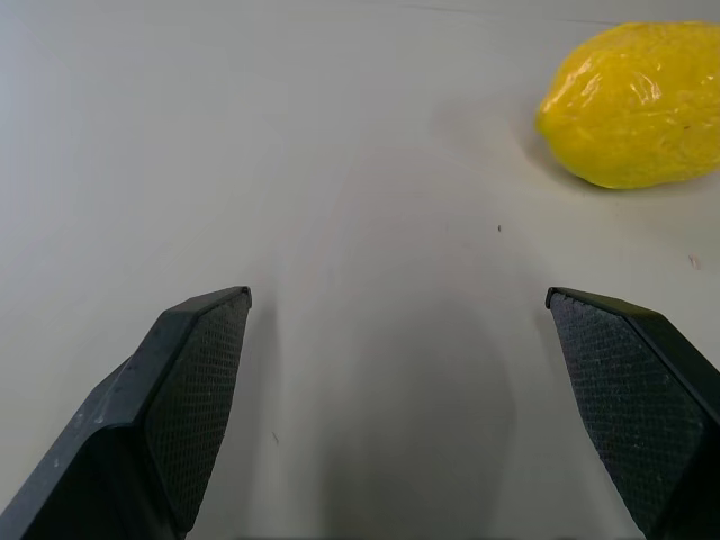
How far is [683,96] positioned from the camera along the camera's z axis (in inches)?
5.01

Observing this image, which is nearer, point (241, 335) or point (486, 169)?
point (241, 335)

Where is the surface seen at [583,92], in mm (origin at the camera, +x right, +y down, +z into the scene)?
(69, -55, 136)

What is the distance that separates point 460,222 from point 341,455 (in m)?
0.079

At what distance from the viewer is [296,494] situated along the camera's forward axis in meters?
0.091

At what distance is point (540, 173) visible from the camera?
15.5 cm

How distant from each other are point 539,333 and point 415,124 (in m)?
0.096

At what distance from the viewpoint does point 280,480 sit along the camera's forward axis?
92 mm

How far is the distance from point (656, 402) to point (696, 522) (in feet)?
0.051

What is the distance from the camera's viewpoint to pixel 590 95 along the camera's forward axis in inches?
5.33

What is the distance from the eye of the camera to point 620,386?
7.3 cm

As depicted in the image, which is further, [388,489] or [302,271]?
[302,271]

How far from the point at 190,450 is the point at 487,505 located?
0.192ft

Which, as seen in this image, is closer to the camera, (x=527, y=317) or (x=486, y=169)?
(x=527, y=317)

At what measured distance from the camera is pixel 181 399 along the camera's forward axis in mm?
66

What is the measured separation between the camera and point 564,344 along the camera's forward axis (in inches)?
3.63

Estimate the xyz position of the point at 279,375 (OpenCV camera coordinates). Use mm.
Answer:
(-19, 25, 107)

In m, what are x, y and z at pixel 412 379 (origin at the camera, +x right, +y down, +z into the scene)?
(0.013, 0.026, 0.106)

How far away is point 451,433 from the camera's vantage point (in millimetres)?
98

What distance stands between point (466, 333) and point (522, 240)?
0.039 m
